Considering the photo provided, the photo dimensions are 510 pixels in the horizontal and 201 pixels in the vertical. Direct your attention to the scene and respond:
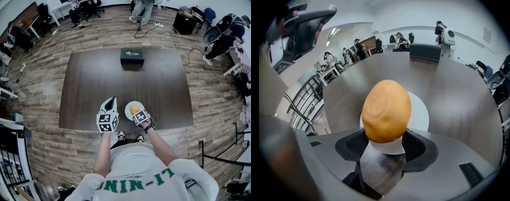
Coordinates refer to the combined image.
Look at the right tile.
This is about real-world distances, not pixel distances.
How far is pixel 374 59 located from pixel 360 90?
0.517 metres

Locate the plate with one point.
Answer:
(420,114)

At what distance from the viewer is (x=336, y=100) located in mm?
251

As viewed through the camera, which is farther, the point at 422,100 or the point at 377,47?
the point at 377,47

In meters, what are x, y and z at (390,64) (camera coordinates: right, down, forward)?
(0.036, -0.227, 0.363)

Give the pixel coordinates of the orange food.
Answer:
(386, 110)

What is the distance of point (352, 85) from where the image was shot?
0.295 m

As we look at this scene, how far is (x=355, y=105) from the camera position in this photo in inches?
7.79

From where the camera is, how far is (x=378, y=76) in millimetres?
289

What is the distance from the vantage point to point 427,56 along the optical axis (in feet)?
1.055

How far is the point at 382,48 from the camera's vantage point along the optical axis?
2.910 metres

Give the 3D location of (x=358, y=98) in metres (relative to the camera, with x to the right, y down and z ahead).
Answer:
(-0.103, -0.001, 0.217)

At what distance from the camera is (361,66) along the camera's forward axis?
509 millimetres

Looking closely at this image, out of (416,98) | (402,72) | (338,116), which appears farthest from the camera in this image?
(402,72)

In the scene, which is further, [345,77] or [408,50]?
[408,50]

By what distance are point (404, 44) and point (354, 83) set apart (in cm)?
299.6

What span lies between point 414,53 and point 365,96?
18.78 inches

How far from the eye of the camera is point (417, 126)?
0.377 ft

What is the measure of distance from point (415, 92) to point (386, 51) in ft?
14.124
